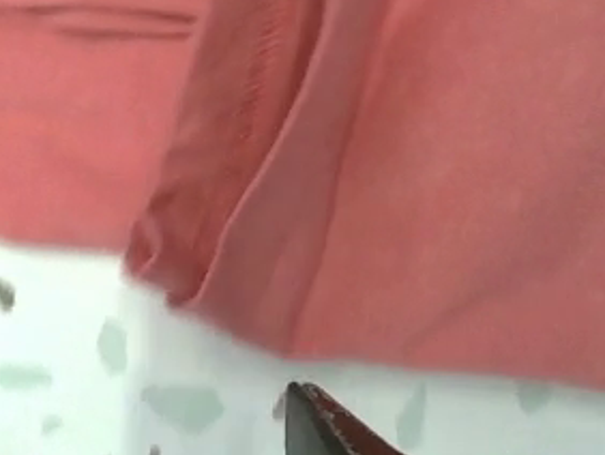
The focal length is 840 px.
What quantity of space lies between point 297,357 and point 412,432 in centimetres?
3.3

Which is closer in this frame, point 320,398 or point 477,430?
point 320,398

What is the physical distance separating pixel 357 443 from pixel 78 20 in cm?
14.8

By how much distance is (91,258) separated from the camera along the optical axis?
0.217 metres

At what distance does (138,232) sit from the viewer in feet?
0.651

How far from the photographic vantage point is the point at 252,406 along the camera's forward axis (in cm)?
21.1

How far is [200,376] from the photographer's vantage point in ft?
0.699

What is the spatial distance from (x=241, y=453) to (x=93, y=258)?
0.064 m

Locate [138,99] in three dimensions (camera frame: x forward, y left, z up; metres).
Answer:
(0.214, 0.043, 0.033)

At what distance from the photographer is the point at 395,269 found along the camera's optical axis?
8.02 inches

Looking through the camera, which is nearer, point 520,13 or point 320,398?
point 320,398

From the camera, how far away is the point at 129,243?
210mm

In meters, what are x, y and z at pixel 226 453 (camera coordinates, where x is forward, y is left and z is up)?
(0.212, 0.020, -0.058)

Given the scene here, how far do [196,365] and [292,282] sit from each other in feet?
0.119

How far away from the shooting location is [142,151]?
214mm

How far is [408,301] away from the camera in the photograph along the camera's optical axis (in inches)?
8.00

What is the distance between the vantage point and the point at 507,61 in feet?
0.655

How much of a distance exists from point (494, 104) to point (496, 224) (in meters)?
0.027

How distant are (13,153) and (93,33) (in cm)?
3.9

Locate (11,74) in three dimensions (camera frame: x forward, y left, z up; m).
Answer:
(0.220, 0.079, 0.042)
